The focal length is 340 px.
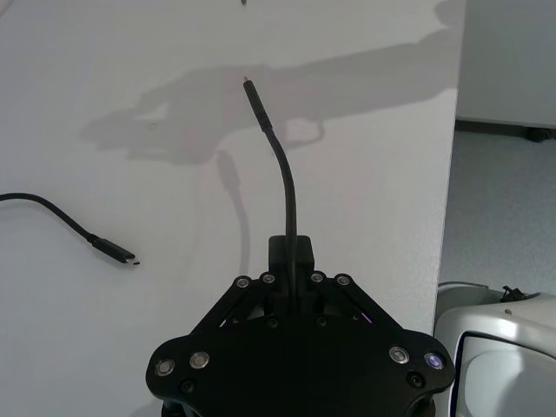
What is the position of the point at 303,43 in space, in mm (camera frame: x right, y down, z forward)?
(28, -173, 353)

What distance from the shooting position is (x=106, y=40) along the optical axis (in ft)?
1.203

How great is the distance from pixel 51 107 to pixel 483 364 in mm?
601

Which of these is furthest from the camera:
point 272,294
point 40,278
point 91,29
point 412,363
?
point 91,29

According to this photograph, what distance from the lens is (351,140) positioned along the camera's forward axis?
284 millimetres

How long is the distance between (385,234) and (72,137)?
26.6 centimetres

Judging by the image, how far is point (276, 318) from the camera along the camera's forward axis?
0.114 m

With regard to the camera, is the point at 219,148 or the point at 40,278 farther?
the point at 219,148

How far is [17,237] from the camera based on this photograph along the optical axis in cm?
24.2

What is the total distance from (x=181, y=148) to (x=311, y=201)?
117mm

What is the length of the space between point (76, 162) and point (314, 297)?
0.757ft

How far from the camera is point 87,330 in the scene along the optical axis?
207mm

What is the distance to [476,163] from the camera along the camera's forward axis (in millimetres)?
1244

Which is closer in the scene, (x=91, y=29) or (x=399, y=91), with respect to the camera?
(x=399, y=91)

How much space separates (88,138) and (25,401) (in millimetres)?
195

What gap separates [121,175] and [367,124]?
206 millimetres

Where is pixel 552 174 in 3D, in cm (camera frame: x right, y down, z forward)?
(99.2, -12.8, 122.0)

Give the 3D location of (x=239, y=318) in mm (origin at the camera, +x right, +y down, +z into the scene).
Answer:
(-14, 41, 130)

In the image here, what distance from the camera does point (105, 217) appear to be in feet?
0.811

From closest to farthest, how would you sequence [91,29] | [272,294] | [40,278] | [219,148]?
[272,294], [40,278], [219,148], [91,29]

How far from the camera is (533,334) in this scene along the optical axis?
0.480 metres

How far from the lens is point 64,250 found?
0.234 meters
